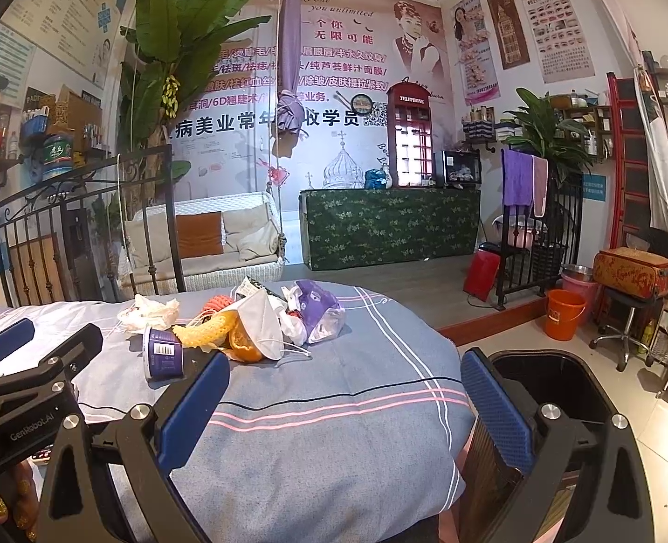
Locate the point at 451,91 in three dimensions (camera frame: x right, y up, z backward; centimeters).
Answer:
(142.2, 222.8, -281.7)

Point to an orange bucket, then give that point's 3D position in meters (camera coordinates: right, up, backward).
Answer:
(565, 315), at (1.354, -0.257, -1.274)

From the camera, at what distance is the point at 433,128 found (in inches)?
113.16

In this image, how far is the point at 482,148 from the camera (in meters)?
2.619

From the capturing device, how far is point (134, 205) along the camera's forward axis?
6.509ft

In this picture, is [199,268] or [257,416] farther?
[199,268]

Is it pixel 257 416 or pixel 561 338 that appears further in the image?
pixel 561 338

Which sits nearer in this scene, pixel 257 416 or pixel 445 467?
pixel 445 467

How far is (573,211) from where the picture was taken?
5.464 ft

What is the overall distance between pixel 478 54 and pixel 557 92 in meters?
1.206

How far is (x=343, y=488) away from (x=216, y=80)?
10.387ft

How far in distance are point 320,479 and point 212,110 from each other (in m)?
3.014

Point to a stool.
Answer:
[631, 299]

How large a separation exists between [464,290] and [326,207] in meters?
1.334

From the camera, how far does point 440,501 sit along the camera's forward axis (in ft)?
0.694

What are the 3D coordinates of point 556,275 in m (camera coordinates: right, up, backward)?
(1.678, -0.028, -1.697)

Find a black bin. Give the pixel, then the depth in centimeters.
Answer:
(551, 389), 38.4 centimeters

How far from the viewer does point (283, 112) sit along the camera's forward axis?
223.4 cm

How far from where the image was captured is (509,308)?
5.064ft

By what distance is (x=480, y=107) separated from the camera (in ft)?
8.092
